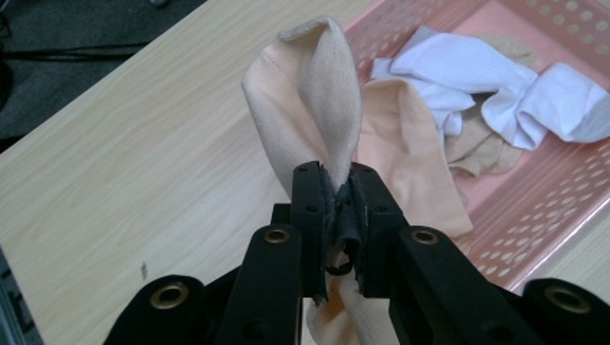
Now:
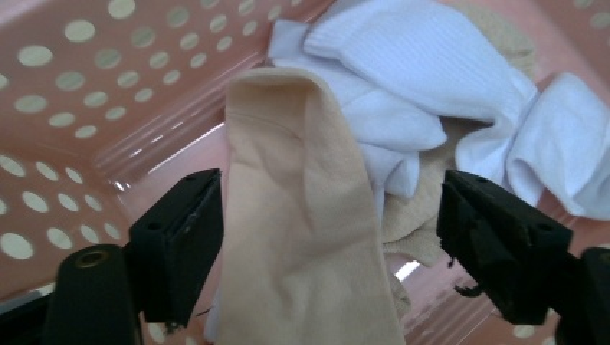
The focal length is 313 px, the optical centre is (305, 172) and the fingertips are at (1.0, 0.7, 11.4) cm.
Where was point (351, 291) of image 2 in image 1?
[431, 185]
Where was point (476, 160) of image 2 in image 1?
[496, 114]
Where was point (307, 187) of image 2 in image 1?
[403, 131]
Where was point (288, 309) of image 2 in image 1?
[398, 198]
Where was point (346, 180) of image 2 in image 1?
[422, 124]
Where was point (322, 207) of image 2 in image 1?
[412, 140]
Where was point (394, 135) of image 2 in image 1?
[445, 104]
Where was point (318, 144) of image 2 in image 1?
[407, 109]
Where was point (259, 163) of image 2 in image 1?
[373, 131]
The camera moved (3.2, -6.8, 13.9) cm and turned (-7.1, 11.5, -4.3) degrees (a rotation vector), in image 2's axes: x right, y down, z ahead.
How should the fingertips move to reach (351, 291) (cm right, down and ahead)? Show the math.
Match in image 1: (431, 185)
Lens distortion: small
Corrected for the turn = (431, 185) rotated by (7.1, -11.5, 4.3) degrees = (363, 153)
Shift in y = 153 − 291 = -138 px
Pixels from centre = 153 − 172 = -19 px
Depth = (focal length × move down − pixels from centre × move ahead) / shift = (313 × (-6.8) − (-19) × 13.9) / (-138) = (-2128.4 − (-264.1)) / (-138) = -1864.3 / (-138) = 13.5 cm
Right of the camera = (x − centre x) × depth / focal length = (351 − 305) × 13.5 / 313 = 2.0 cm
Down from the camera = (y − centre y) × depth / focal length = (291 − 172) × 13.5 / 313 = 5.1 cm
From the fingertips = (right, down, depth) − fingertips = (2.0, 5.1, 13.5) − (1.0, 0.7, 11.4) = (1.0, 4.4, 2.1) cm
Would the fingertips close on that exact spot? no
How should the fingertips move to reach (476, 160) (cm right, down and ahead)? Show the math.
Match in image 1: (496, 114)
Lens distortion: small
Corrected for the turn = (496, 114) rotated by (7.1, -11.5, 4.3) degrees = (427, 92)
Shift in y = 92 − 160 = -68 px
Pixels from centre = 92 − 172 = -80 px
Depth = (focal length × move down − pixels from centre × move ahead) / shift = (313 × (-6.8) − (-80) × 13.9) / (-68) = (-2128.4 − (-1112)) / (-68) = -1016.4 / (-68) = 14.9 cm
Right of the camera = (x − centre x) × depth / focal length = (476 − 305) × 14.9 / 313 = 8.1 cm
Down from the camera = (y − centre y) × depth / focal length = (160 − 172) × 14.9 / 313 = -0.6 cm
From the fingertips = (right, down, depth) − fingertips = (8.1, -0.6, 14.9) − (1.0, 0.7, 11.4) = (7.1, -1.3, 3.5) cm
Would the fingertips close on that exact spot? no
